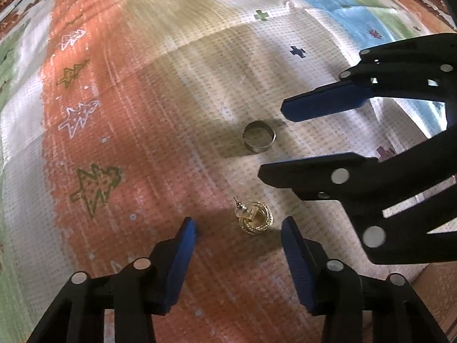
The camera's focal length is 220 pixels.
- Where in the image can you see the patterned woven cloth?
- x=148, y=134
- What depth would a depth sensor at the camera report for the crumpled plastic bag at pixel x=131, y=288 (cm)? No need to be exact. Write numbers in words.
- crumpled plastic bag not visible
